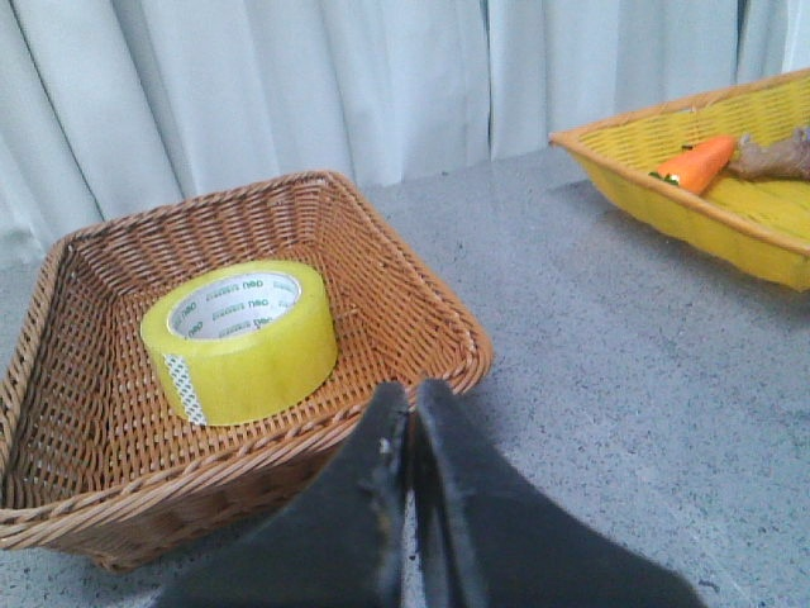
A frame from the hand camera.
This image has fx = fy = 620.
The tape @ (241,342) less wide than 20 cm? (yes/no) Yes.
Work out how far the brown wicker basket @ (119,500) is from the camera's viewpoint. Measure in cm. 25 cm.
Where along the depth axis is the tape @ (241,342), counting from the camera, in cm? 34 cm.
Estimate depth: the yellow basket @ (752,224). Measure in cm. 38 cm.
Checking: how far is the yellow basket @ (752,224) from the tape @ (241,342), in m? 0.31 m.
